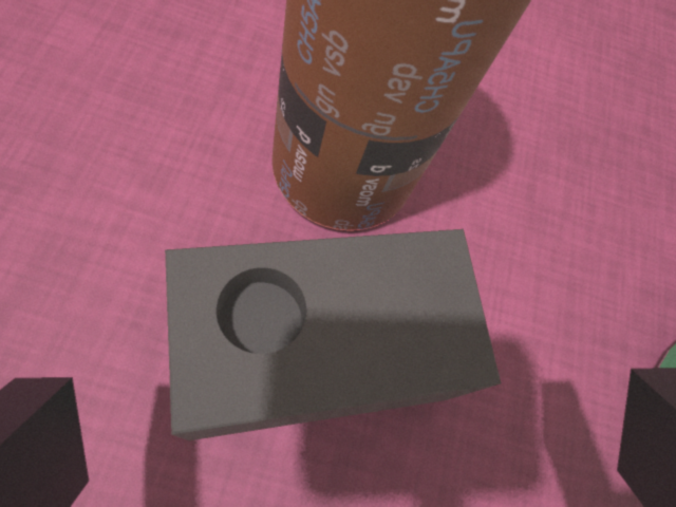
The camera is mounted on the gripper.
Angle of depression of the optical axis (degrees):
67
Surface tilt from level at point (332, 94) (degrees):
90
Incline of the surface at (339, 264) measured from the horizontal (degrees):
0
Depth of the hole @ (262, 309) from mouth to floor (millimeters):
12
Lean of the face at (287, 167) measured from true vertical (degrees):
0
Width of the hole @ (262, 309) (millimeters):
22
